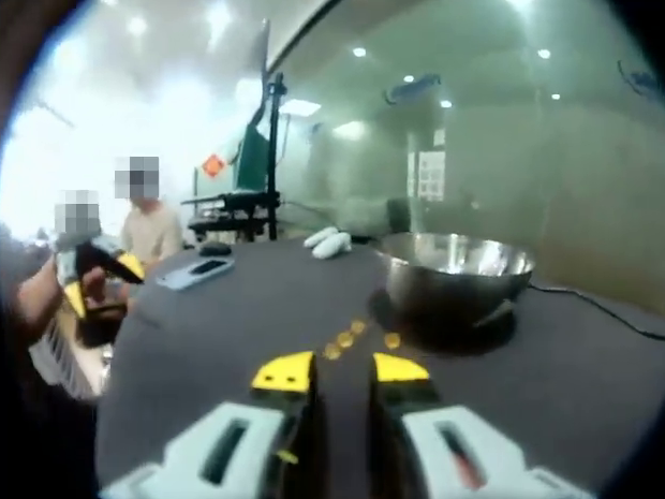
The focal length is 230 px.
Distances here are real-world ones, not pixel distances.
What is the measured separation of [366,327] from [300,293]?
126 millimetres

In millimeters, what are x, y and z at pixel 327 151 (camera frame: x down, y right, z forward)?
(-466, -26, 1009)

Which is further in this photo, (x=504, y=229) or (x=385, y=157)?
(x=385, y=157)

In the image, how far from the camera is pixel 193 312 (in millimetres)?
250

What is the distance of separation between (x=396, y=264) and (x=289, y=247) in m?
0.490

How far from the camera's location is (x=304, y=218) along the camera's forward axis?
1310 millimetres

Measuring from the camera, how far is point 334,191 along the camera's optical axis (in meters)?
1.022

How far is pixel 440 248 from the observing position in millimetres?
301

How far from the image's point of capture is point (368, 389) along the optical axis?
149mm

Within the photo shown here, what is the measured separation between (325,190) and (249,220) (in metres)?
0.816

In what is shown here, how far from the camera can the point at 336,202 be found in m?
1.015

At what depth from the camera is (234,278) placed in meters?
0.381

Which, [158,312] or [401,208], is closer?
[158,312]

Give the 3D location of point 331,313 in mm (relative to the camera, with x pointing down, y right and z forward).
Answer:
(79, -1, 270)

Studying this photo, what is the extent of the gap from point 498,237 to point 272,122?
90.5cm

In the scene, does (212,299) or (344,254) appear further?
(344,254)

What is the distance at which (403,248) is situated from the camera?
30.5 cm

